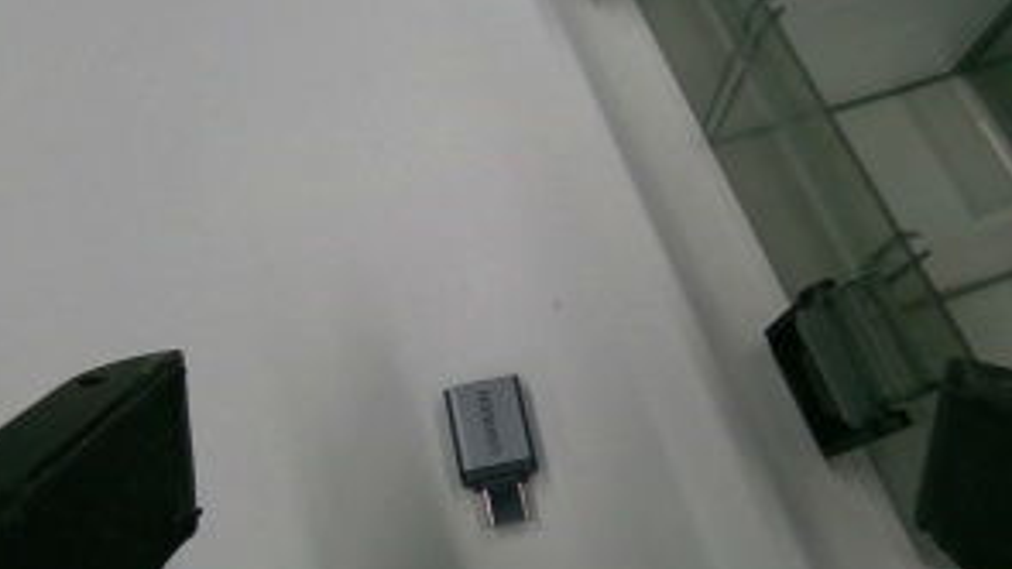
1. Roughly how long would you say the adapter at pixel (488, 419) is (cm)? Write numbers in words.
three centimetres
